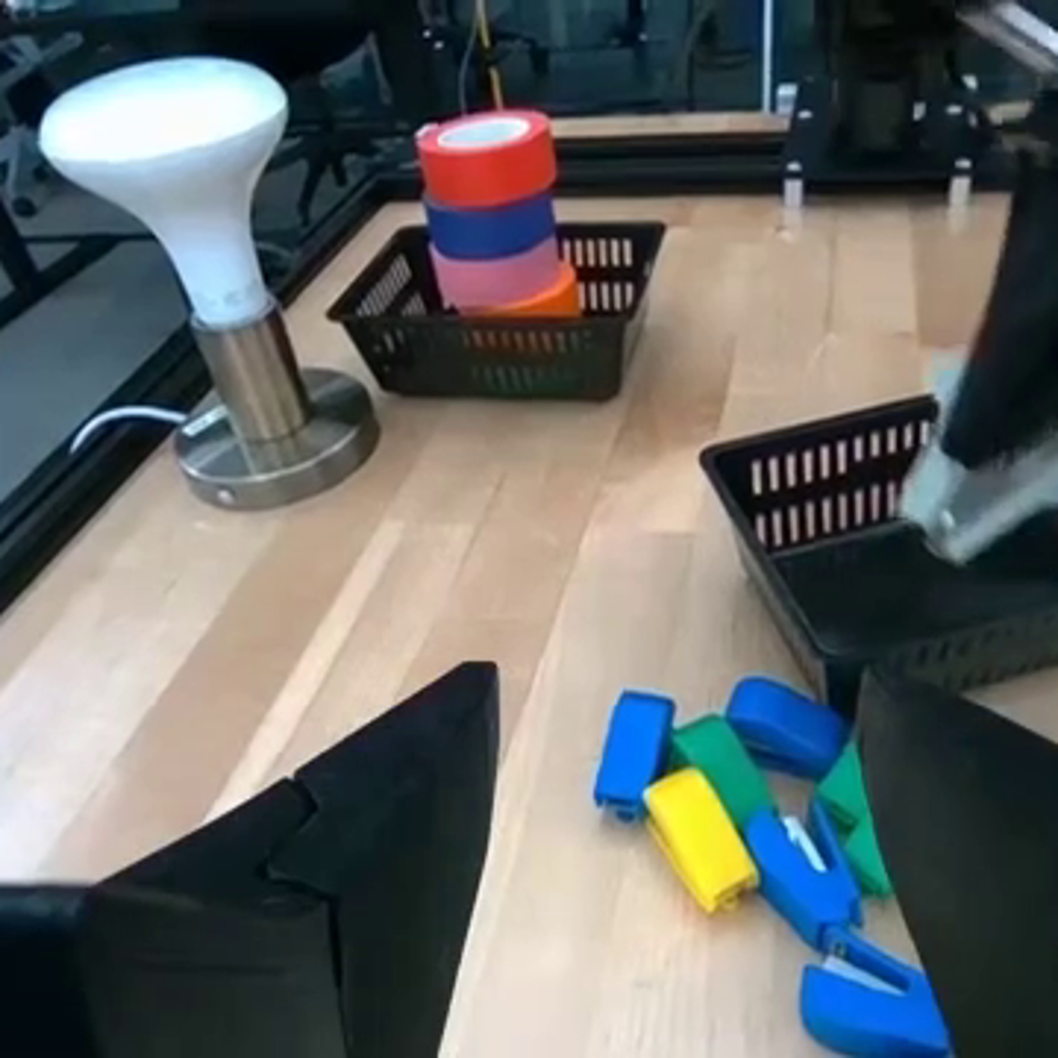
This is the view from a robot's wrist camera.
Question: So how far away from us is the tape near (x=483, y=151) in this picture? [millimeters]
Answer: Estimated at 428 mm.

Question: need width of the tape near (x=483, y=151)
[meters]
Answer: About 0.061 m.

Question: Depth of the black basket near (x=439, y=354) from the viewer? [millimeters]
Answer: The camera is 485 mm from the black basket near (x=439, y=354).

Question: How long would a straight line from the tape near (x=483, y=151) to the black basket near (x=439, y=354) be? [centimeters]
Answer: roughly 10.3 cm

